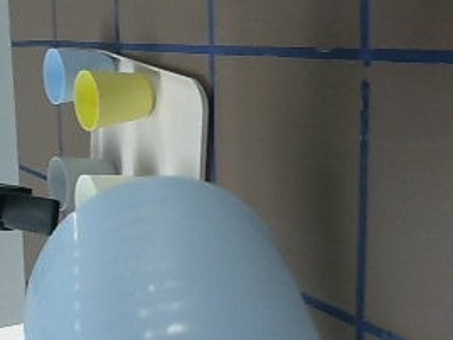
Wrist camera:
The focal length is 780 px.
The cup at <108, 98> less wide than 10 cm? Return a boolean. True
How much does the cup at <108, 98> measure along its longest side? Roughly 10.2 cm.
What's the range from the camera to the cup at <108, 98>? Roughly 97.5 cm.
